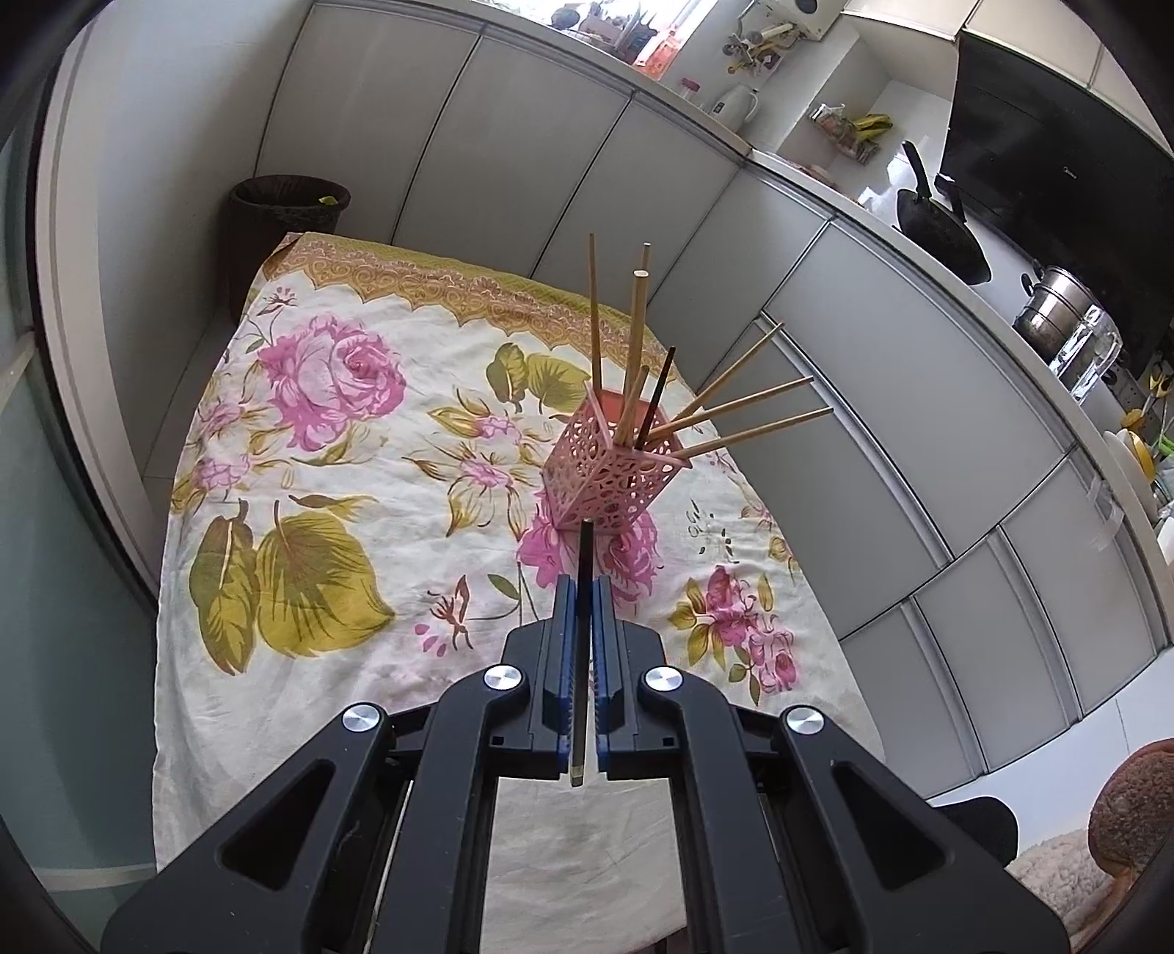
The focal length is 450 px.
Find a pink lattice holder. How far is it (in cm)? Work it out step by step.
Position in the image: (601, 481)
Edges: (560, 438), (647, 507)
Size in pixels = √((647 - 560)² + (507 - 438)²) = 111 px
True size ≈ 9.2 cm
Depth = focal length × true size / size in pixels = 450 × 9.2 / 111 = 37.3 cm
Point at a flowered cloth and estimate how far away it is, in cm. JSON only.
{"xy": [360, 534], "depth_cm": 27.9}
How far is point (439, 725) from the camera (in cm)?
6.6
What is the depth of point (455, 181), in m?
0.874
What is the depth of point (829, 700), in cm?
37.8
